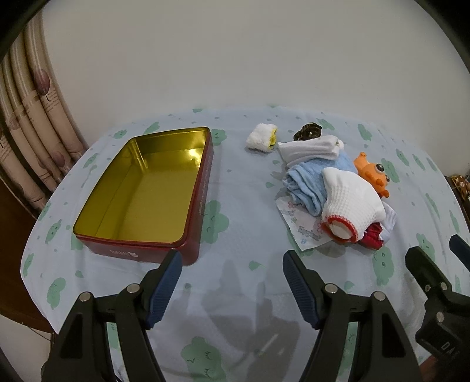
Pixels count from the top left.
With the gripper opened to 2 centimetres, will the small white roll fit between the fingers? No
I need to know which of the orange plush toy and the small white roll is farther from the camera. The small white roll
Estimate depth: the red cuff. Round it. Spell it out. Sixteen centimetres
